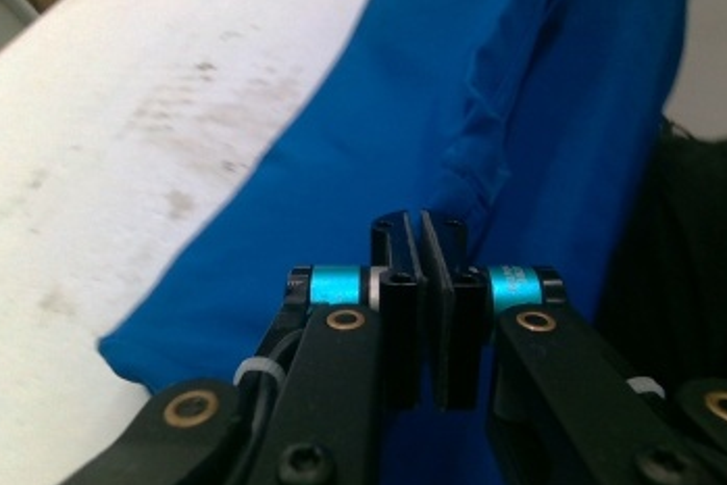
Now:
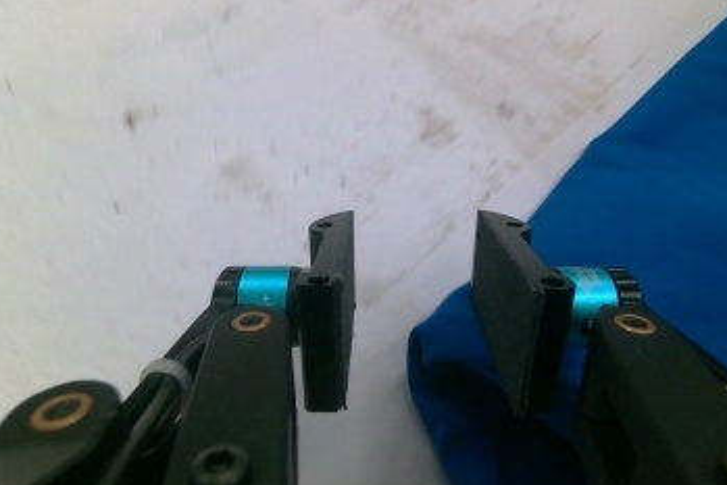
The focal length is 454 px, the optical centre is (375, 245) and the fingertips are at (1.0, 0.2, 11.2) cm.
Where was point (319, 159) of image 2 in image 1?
[103, 266]
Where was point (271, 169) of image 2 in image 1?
[72, 289]
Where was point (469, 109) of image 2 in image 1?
[204, 177]
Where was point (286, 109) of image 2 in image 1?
[79, 238]
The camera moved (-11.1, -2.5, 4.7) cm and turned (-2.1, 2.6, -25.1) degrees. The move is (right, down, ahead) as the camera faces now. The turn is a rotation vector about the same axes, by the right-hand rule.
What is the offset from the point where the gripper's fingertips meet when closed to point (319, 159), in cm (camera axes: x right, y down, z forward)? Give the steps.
In image 1: (103, 266)
Lens distortion: small
Corrected for the turn = (103, 266) rotated by (2.1, -2.6, 25.1) degrees = (95, 125)
Parallax in x = 95 − 319 = -224 px
Pixels from centre = 95 − 375 = -280 px
Depth = (focal length × move right − pixels from centre × move ahead) ÷ parallax = (454 × (-11.1) − (-280) × 4.7) ÷ (-224) = (-5039.4 − (-1316)) ÷ (-224) = -3723.4 ÷ (-224) = 16.6 cm
Right of the camera = (x − centre x) × depth ÷ focal length = (319 − 375) × 16.6 ÷ 454 = -2.0 cm
Down from the camera = (y − centre y) × depth ÷ focal length = (159 − 245) × 16.6 ÷ 454 = -3.1 cm
Offset = (right, down, depth) − fingertips = (-2.0, -3.1, 16.6) − (1.0, 0.2, 11.2) = (-3.0, -3.3, 5.4) cm
Would the fingertips close on that exact spot? no
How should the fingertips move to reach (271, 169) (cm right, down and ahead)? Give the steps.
In image 1: (72, 289)
Lens distortion: small
Corrected for the turn = (72, 289) rotated by (2.1, -2.6, 25.1) degrees = (55, 132)
Parallax in x = 55 − 271 = -216 px
Pixels from centre = 55 − 375 = -320 px
Depth = (focal length × move right − pixels from centre × move ahead) ÷ parallax = (454 × (-11.1) − (-320) × 4.7) ÷ (-216) = (-5039.4 − (-1504)) ÷ (-216) = -3535.4 ÷ (-216) = 16.4 cm
Right of the camera = (x − centre x) × depth ÷ focal length = (271 − 375) × 16.4 ÷ 454 = -3.8 cm
Down from the camera = (y − centre y) × depth ÷ focal length = (169 − 245) × 16.4 ÷ 454 = -2.7 cm
Offset = (right, down, depth) − fingertips = (-3.8, -2.7, 16.4) − (1.0, 0.2, 11.2) = (-4.8, -2.9, 5.2) cm
Would the fingertips close on that exact spot? no
